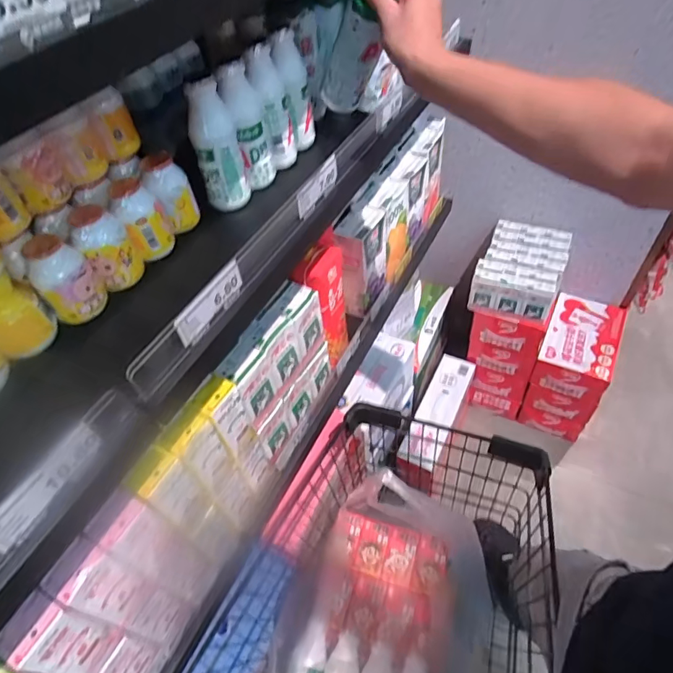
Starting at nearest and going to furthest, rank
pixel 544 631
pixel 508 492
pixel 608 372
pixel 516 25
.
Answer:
1. pixel 544 631
2. pixel 508 492
3. pixel 516 25
4. pixel 608 372

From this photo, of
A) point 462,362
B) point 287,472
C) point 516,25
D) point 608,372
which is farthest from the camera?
point 462,362

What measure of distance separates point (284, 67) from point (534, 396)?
117.1cm

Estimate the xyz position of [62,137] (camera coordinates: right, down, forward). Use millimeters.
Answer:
(-255, -186, 426)

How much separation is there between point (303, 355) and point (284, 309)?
78 millimetres

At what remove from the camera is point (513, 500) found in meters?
0.803

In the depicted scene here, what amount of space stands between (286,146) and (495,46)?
31.24 inches

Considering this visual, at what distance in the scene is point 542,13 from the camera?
39.82 inches

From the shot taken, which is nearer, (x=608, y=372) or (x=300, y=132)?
(x=300, y=132)

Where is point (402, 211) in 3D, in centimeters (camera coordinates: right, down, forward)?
(12.9, -24.5, 89.4)

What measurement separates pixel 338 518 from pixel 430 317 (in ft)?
2.408

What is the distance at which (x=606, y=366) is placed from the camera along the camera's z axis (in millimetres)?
1223

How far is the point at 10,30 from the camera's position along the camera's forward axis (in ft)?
0.734

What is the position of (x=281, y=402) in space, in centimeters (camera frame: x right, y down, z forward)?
(-8.1, 9.6, 67.0)

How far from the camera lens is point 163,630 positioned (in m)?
0.543

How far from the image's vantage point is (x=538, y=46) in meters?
1.081

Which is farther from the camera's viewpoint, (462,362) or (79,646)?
(462,362)

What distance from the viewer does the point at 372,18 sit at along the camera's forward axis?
1.615ft

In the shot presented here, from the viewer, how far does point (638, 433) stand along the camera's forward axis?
145.2cm

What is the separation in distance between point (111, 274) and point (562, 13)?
1.142 meters

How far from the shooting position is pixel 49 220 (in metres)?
0.438

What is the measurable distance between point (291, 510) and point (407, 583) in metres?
0.221

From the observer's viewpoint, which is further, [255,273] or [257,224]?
[257,224]
